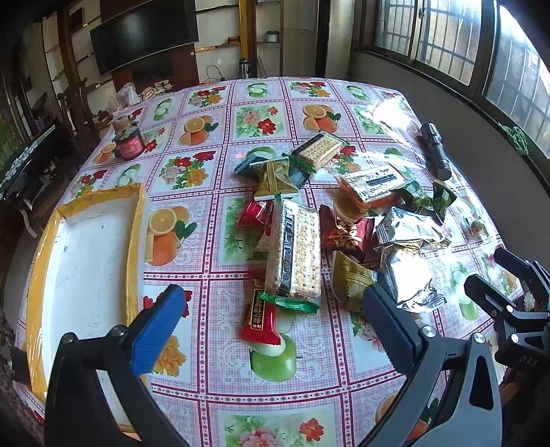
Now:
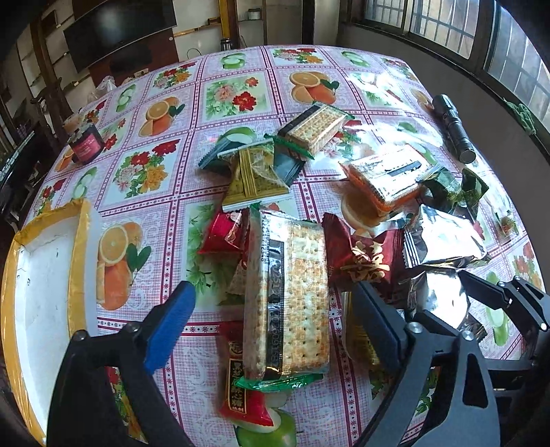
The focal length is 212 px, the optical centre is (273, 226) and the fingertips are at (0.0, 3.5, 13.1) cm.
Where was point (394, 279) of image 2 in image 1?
[366, 248]
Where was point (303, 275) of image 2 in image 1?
[305, 236]
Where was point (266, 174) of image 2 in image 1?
[284, 179]
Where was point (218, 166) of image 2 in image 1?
[249, 173]
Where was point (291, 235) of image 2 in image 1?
[299, 213]
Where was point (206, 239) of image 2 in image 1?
[240, 219]
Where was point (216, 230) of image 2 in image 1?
[249, 212]
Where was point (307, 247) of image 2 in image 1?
[308, 221]
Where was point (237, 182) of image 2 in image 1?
[265, 183]
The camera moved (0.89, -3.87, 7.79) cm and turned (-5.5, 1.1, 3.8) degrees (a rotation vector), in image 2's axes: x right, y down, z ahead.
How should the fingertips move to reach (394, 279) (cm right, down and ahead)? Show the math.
Match in image 1: (366, 248)
Lens distortion: too large to triangulate
Depth ~ 12.3 cm
Right of the camera ~ 8.2 cm
Down from the camera ~ 3.5 cm
From the fingertips = (right, down, depth) - fingertips = (8.2, 3.5, 12.3) - (0.0, 3.5, 13.1) = (8.2, 0.0, -0.8) cm
Would closing now pinch that exact spot? no
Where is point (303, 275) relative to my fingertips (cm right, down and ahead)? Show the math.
Match in image 1: (305, 236)
Lens distortion: small
Corrected for the turn = (305, 236) rotated by (5.5, -1.1, -3.8) degrees = (301, 214)
Shift in y = 214 - 275 = -61 px
Pixels from centre = 214 - 226 = -12 px
Depth = (focal length * move down - pixels from centre * move ahead) / shift = (212 * (-3.87) - (-12) * 7.79) / (-61) = (-820.44 - (-93.48)) / (-61) = -726.96 / (-61) = 11.9 cm
Right of the camera = (x - centre x) * depth / focal length = (303 - 273) * 11.9 / 212 = 1.7 cm
Down from the camera = (y - centre y) * depth / focal length = (275 - 226) * 11.9 / 212 = 2.8 cm
From the fingertips = (right, down, depth) - fingertips = (1.7, 2.8, 11.9) - (0.0, 3.5, 13.1) = (1.7, -0.7, -1.2) cm
Would closing now pinch that exact spot? yes
